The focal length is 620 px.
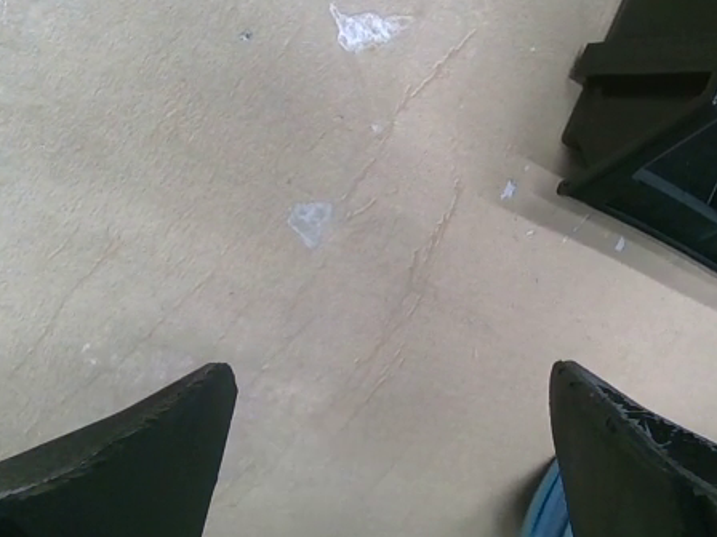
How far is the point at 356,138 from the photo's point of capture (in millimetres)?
228

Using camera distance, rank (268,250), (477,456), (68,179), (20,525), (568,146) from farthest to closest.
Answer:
1. (477,456)
2. (568,146)
3. (268,250)
4. (68,179)
5. (20,525)

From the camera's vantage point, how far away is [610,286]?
0.289 meters

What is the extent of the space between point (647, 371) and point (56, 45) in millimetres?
294

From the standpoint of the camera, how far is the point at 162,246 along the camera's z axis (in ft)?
0.706

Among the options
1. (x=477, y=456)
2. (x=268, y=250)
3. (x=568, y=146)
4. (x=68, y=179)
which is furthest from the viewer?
(x=477, y=456)

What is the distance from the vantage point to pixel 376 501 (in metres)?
0.273

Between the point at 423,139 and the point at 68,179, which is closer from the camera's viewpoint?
the point at 68,179

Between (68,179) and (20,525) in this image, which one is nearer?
(20,525)

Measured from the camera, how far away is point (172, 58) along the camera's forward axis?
201 mm

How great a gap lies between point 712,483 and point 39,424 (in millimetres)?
209

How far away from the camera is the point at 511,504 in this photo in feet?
0.991

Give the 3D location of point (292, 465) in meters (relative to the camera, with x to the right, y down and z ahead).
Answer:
(-0.026, 0.079, 0.254)

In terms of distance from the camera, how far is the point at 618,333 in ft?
0.979

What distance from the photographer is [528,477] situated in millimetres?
302

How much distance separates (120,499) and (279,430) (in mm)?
157

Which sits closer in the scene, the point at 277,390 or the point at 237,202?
the point at 237,202

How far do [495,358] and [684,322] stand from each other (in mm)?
118

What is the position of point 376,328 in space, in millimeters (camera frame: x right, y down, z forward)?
(8, 24, 251)

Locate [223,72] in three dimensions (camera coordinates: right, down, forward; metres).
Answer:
(-0.043, -0.064, 0.207)

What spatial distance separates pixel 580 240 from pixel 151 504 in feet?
0.735

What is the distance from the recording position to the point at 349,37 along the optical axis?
0.715ft

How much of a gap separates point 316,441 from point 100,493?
6.79 inches
